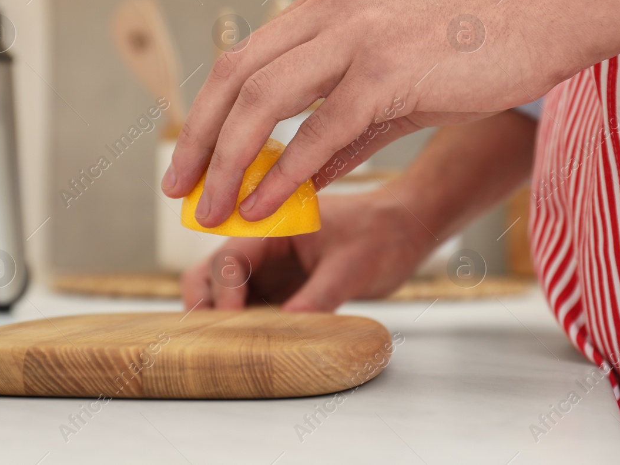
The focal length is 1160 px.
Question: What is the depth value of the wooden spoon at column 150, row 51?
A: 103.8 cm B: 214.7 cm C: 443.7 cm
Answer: A

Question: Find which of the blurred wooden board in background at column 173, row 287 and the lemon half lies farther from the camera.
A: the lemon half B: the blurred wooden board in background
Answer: B

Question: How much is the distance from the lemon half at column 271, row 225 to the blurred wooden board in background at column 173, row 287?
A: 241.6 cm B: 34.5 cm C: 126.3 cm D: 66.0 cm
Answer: B

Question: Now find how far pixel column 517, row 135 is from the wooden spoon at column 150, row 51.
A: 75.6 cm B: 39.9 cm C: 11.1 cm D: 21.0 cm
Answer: B

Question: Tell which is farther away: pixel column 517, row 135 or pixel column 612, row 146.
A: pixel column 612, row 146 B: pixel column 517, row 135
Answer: B

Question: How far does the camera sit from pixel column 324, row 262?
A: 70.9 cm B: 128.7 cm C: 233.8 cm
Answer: A

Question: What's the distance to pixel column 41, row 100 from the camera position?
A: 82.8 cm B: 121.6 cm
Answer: B

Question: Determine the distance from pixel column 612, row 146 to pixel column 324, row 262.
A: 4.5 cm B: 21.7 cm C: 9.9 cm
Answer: B

